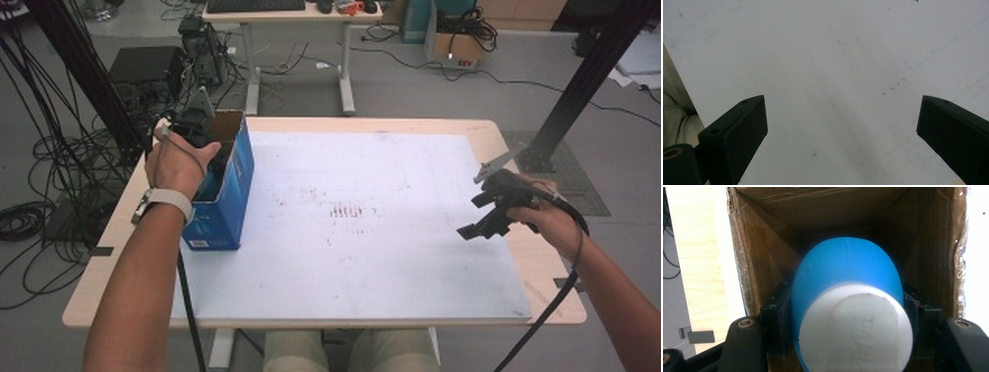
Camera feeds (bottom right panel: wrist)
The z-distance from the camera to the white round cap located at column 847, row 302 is 2.2 in.
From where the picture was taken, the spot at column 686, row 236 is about 10.5 in away.
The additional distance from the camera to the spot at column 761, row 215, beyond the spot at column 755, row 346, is 1.5 in.
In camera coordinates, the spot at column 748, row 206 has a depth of 3.2 in.
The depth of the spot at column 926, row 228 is 3.5 in.
